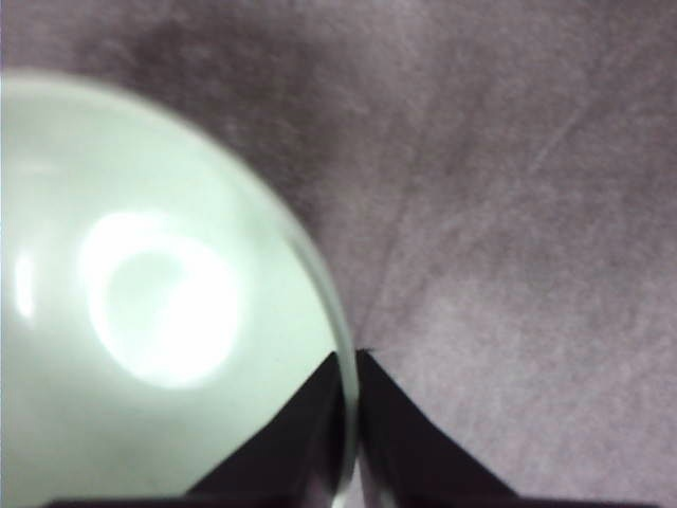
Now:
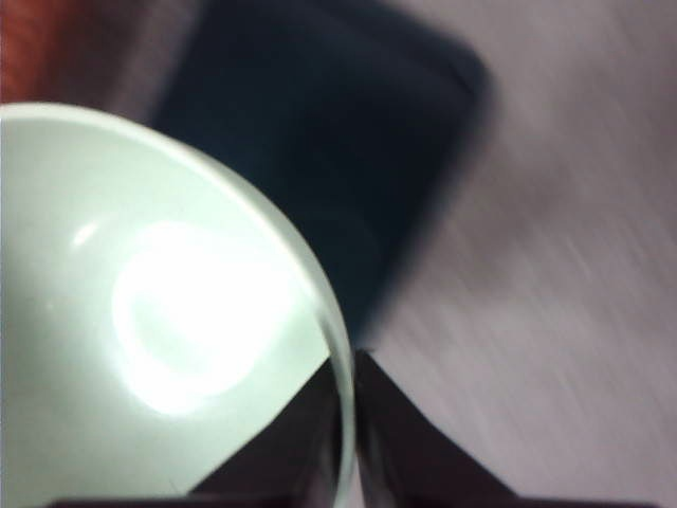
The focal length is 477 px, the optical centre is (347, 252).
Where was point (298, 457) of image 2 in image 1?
on the gripper
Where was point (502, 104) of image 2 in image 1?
out of view
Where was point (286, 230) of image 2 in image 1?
moved
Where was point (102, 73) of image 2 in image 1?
out of view
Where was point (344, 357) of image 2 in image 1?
moved
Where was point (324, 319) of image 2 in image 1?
moved
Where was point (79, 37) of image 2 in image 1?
out of view
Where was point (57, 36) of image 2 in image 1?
out of view
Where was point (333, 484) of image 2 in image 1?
on the gripper
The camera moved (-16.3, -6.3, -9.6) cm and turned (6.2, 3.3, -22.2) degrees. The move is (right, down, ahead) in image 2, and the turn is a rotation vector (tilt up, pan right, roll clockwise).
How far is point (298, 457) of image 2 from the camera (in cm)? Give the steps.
Match in image 1: it moves with the camera, so can't triangulate
Depth ~ 7.6 cm
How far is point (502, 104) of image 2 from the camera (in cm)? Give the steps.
Match in image 1: out of view, so can't triangulate
Depth ~ 24.3 cm
